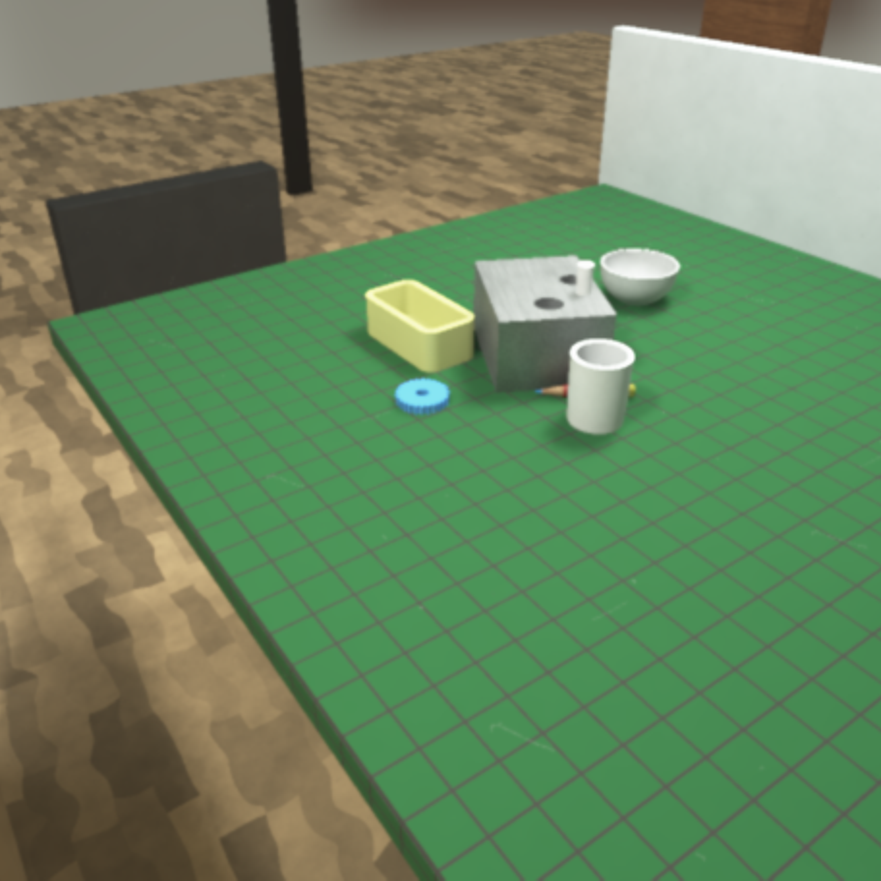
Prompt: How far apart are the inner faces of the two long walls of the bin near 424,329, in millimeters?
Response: 49

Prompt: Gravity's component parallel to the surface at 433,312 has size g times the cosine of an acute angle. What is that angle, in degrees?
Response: 1

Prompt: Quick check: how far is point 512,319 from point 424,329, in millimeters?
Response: 95

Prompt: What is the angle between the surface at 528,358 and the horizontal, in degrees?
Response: 90

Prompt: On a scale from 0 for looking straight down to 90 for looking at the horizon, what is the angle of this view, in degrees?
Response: 56

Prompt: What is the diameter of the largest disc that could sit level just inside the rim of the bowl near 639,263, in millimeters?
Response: 78

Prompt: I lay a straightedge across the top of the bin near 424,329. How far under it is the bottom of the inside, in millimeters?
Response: 36

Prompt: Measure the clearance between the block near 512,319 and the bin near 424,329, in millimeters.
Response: 10

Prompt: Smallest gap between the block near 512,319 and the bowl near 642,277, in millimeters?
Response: 54

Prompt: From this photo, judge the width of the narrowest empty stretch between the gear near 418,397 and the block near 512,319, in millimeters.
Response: 44

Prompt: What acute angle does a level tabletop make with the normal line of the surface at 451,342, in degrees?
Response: 0

